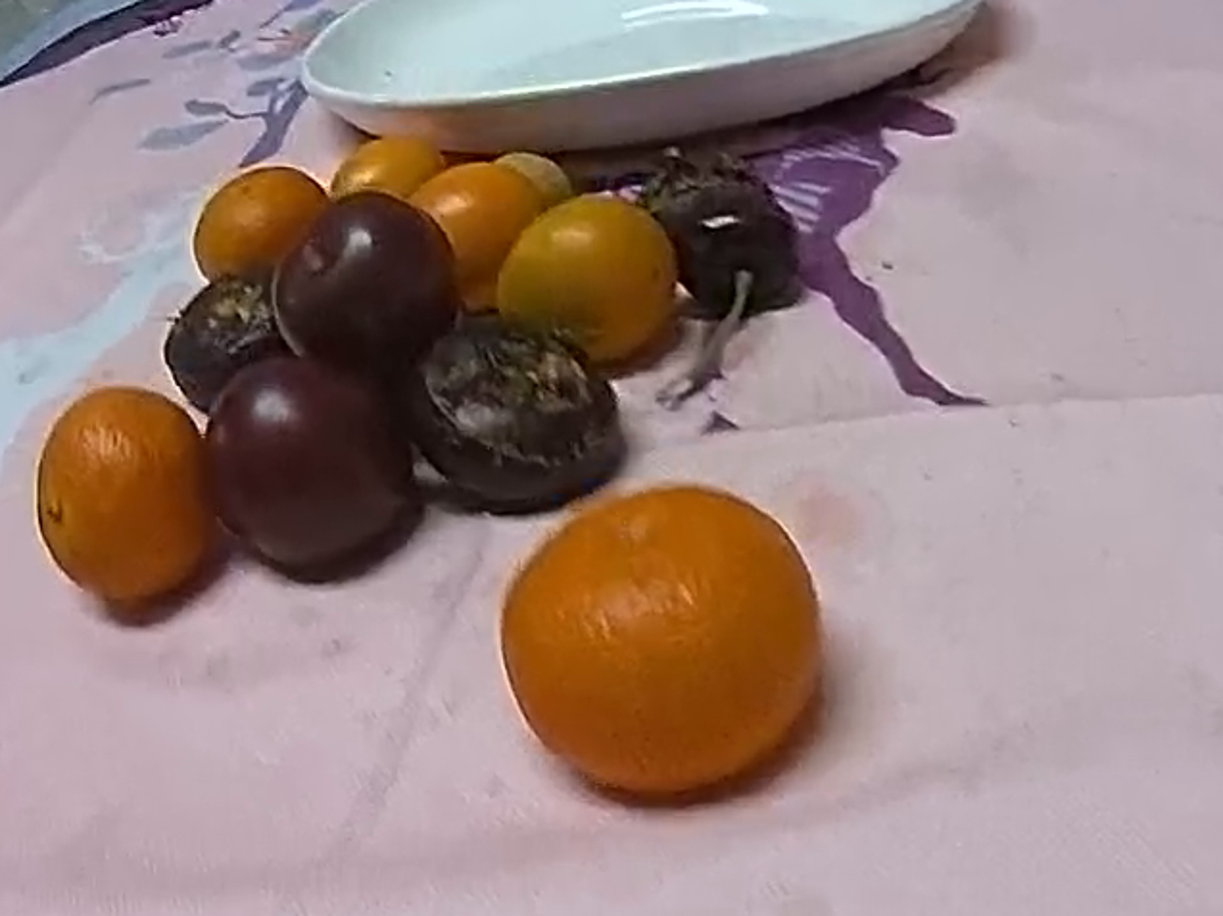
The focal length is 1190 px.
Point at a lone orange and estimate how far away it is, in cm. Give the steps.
Pixel: (661, 642)
Edges: (505, 678), (821, 615)
Size in pixels = sqrt((821 - 505)^2 + (678 - 615)^2) = 322 px
Real size: about 4.5 cm
Depth = focal length * real size / size in pixels = 1190 * 4.5 / 322 = 16.6 cm
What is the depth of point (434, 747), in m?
0.185
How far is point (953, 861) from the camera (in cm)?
15.0
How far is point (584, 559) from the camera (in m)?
0.163
